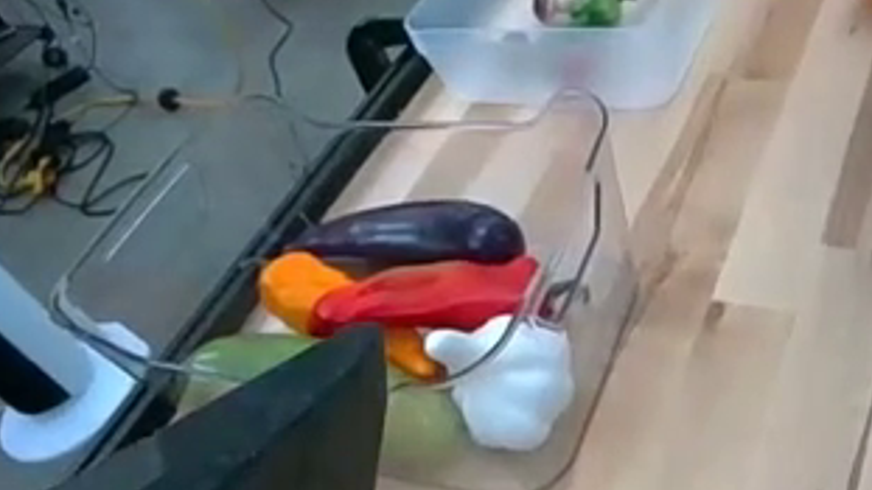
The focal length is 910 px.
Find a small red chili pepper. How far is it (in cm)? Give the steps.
Position in the image: (441, 295)
Endpoints: (314, 302), (524, 294)
Span in pixels = √((524 − 314)² + (302 − 294)²) = 210 px
Real span ≈ 10.7 cm
Depth = focal length × real span ÷ span in pixels = 910 × 10.7 ÷ 210 = 46.4 cm
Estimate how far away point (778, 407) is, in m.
0.401
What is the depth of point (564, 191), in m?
0.547
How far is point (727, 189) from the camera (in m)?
0.507
